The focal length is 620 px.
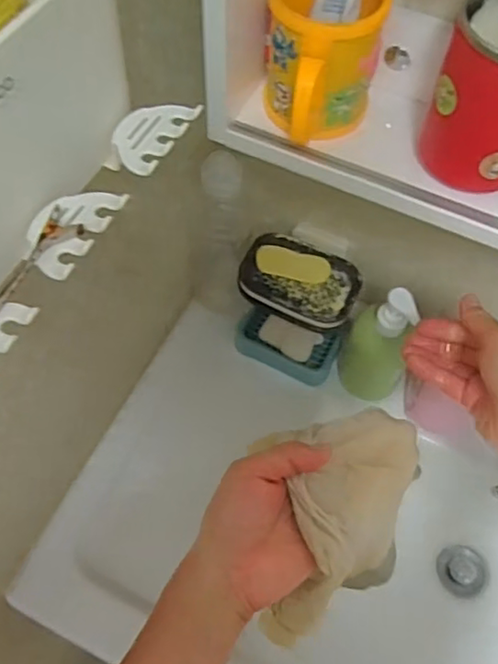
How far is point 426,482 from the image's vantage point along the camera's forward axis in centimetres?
79.3

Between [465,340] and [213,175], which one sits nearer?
[465,340]

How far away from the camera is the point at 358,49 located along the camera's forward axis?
419 mm

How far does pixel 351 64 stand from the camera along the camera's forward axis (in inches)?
16.74

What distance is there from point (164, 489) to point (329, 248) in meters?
0.336

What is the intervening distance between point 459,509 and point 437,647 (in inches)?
6.54

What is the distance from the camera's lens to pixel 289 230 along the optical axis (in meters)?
0.714

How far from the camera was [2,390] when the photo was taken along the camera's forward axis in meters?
0.474

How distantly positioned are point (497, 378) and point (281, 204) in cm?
33.6

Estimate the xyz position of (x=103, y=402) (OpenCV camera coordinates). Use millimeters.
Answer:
(-157, 76, 667)

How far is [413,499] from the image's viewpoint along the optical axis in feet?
2.599

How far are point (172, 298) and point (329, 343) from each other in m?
0.198

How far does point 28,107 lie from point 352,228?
1.459 feet

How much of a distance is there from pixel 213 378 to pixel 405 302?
0.921 ft

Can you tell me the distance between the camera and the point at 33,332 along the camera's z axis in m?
0.493

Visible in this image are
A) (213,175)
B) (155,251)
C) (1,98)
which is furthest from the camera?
(155,251)

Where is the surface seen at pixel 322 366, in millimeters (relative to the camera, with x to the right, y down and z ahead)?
(88, 42, 739)

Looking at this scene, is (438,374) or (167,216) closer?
(438,374)

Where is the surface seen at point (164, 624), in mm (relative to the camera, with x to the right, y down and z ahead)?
(-52, 179, 377)

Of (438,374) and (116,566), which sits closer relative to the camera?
(438,374)

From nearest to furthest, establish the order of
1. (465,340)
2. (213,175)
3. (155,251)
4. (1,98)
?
1. (1,98)
2. (465,340)
3. (213,175)
4. (155,251)

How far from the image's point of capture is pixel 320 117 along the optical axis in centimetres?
45.6

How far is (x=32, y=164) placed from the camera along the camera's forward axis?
309mm
